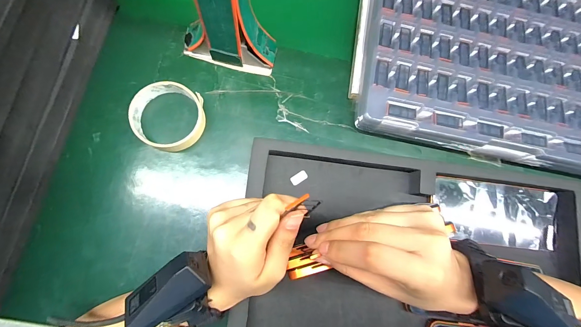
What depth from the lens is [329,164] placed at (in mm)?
333

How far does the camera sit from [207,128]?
342 millimetres

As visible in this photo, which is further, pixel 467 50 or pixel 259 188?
pixel 467 50

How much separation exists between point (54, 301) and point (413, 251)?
37.1 centimetres

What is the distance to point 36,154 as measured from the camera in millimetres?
292

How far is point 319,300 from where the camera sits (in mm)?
306

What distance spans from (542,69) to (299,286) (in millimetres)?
438

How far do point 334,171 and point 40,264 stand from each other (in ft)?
1.16

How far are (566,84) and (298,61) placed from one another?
0.37 metres

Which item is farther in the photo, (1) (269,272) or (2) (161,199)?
(2) (161,199)

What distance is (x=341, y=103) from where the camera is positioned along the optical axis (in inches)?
14.47

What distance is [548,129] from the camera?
34.2 centimetres

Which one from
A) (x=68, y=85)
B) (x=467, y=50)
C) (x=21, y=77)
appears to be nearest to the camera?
(x=21, y=77)

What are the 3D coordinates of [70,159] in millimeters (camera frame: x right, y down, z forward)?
(-264, -5, 319)

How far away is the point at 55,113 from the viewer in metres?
0.30

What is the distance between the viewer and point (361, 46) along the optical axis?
37.0 cm

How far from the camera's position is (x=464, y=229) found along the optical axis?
329 mm

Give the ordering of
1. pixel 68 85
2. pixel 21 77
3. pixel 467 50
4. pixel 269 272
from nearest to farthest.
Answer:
pixel 269 272
pixel 21 77
pixel 68 85
pixel 467 50

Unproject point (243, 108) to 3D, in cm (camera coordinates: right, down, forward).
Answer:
(-6.2, -7.3, 35.2)

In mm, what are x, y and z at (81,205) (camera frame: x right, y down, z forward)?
(-247, 49, 313)

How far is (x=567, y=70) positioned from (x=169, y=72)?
1.795ft

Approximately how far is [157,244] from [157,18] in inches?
11.74

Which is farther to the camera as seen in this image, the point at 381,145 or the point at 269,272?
the point at 381,145
